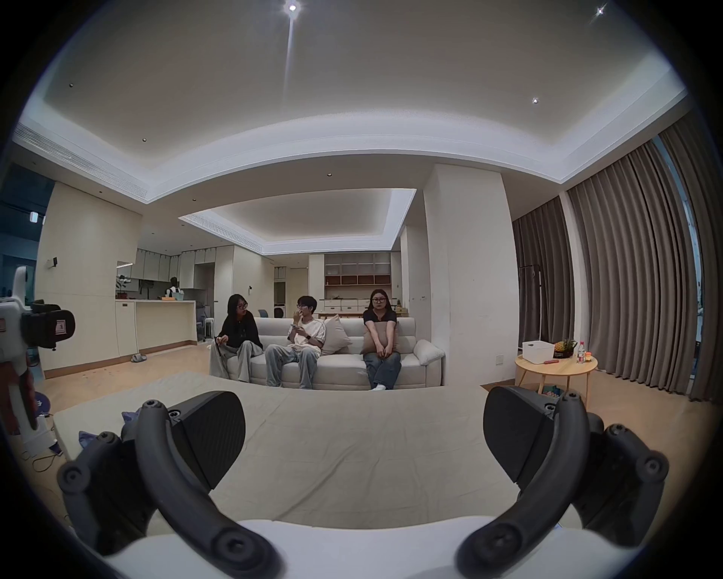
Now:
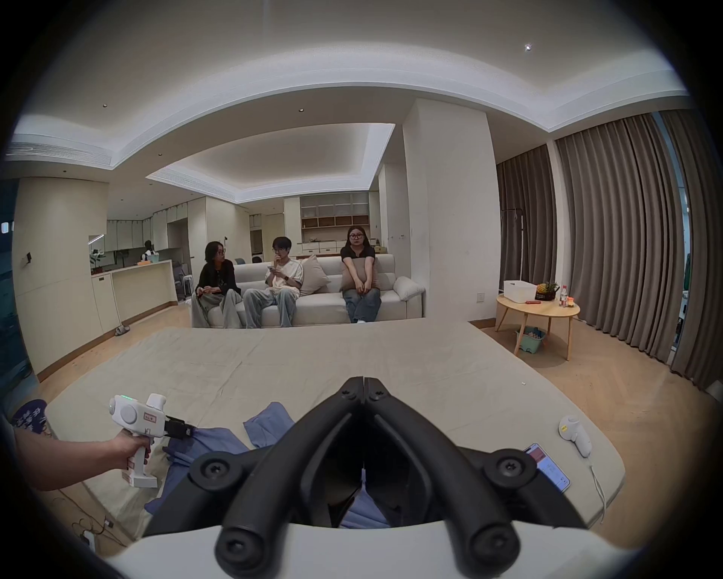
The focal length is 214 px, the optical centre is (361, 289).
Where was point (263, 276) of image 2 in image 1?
[285, 332]
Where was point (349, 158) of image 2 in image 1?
[372, 219]
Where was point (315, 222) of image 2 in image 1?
[338, 280]
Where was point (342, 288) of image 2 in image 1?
[363, 351]
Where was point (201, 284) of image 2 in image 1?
[221, 334]
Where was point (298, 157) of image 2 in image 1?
[324, 217]
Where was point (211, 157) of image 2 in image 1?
[242, 208]
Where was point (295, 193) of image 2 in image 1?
[320, 250]
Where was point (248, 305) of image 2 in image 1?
[269, 359]
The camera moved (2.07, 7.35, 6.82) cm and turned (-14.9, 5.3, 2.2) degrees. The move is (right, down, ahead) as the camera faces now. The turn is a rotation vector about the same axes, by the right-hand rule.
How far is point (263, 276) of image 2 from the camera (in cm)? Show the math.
Same point in image 1: (285, 332)
Lens distortion: small
With the camera's turn undone = (285, 332) rotated by (14.9, -5.3, -2.2) degrees = (264, 280)
Shift in y = 280 - 276 = 4 px, too small to triangulate
Estimated depth ≈ 252.7 cm
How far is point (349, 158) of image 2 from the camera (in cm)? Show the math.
Same point in image 1: (372, 219)
Lens distortion: too large to triangulate
Estimated depth ≈ 381.5 cm
